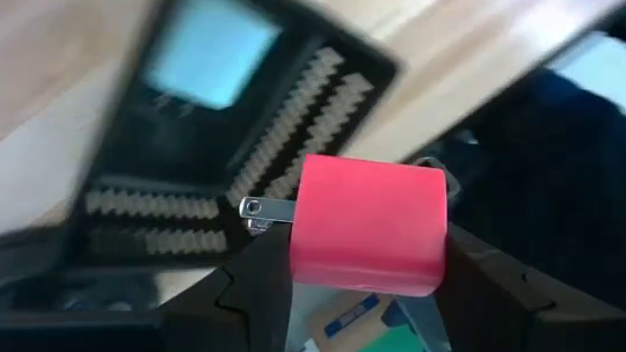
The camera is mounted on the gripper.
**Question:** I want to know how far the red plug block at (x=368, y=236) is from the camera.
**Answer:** 0.096 metres or so.

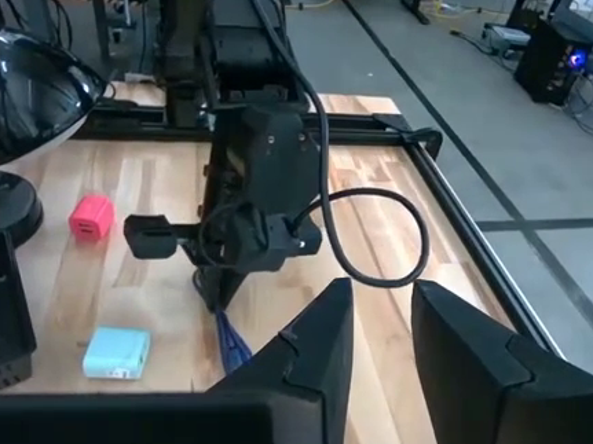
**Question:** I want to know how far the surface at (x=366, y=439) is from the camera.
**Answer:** 0.386 metres or so.

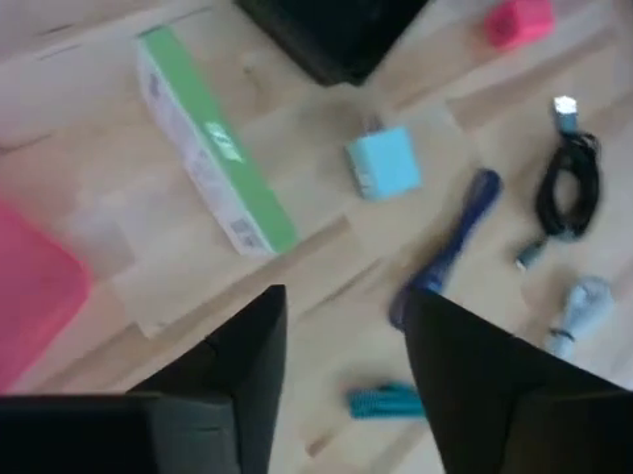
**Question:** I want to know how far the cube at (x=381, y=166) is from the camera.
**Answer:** 0.291 metres or so.

